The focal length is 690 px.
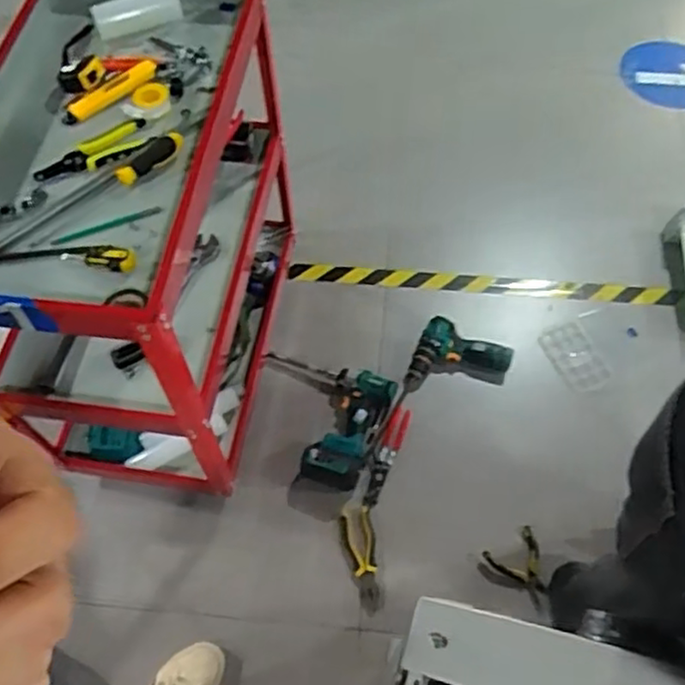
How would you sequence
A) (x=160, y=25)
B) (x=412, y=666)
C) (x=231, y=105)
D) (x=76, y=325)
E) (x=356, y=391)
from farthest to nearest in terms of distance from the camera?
(x=356, y=391) > (x=231, y=105) > (x=160, y=25) > (x=76, y=325) > (x=412, y=666)

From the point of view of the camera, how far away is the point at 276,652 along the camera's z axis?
4.121 feet

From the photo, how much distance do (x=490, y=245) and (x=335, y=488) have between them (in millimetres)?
659

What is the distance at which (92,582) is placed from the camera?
1.279m

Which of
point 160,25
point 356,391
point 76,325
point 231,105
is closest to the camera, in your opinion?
point 76,325

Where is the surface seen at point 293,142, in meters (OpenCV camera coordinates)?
(-0.112, -0.454, 1.554)

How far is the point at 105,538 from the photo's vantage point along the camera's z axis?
131.2cm

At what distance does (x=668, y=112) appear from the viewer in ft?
5.216

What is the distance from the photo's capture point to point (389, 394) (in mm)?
1406

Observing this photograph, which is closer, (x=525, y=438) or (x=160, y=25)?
(x=160, y=25)

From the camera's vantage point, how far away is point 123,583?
4.232 ft

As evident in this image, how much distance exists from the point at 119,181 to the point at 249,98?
1.197 feet

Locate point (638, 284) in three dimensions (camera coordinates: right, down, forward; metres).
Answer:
(0.653, -0.128, 1.515)

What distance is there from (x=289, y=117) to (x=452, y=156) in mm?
379

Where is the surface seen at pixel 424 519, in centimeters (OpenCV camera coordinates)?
(16.1, 34.8, 134.8)

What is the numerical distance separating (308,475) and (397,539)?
215mm

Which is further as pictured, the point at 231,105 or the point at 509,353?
the point at 509,353

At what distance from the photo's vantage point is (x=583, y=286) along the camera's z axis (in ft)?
5.060

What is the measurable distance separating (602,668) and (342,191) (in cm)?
133.1

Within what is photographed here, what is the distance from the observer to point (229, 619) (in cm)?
128.3

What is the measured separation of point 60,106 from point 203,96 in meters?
0.185

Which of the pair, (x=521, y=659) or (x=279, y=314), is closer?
(x=521, y=659)

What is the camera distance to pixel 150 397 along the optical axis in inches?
40.92
